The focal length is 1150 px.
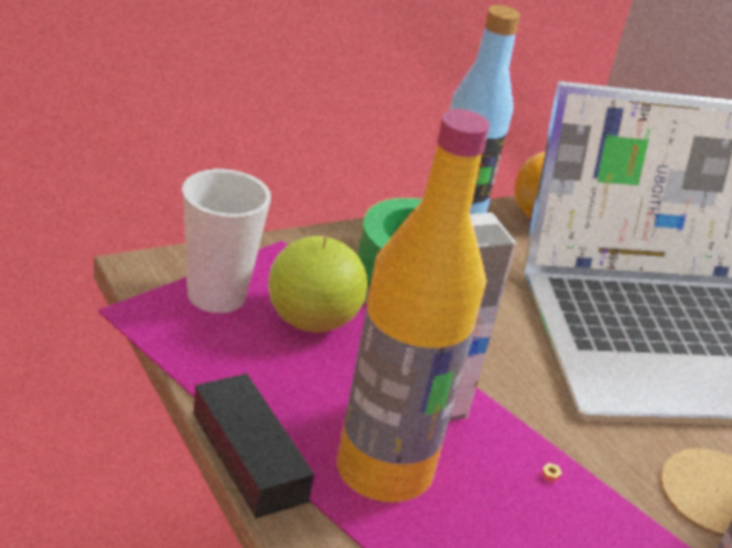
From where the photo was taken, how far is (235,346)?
97.8 centimetres

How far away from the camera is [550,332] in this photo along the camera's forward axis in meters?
1.049

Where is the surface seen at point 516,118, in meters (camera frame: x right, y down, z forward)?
(0.375, -0.386, 2.875)

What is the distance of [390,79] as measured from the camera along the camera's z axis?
293.9 cm

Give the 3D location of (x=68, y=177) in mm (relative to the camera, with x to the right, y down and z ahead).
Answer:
(-584, -189, 2333)

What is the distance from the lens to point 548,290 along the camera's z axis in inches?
43.45

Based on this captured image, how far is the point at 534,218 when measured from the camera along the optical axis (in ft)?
3.625

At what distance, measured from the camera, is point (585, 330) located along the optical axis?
1.058 metres

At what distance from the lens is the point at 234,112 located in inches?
104.70

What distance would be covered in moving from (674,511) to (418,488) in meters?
0.212

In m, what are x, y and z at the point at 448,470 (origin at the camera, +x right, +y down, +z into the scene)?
(0.065, 0.153, 0.894)

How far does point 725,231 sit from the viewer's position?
114.1 centimetres

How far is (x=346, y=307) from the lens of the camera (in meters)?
0.973

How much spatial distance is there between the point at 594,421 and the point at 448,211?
1.051 feet
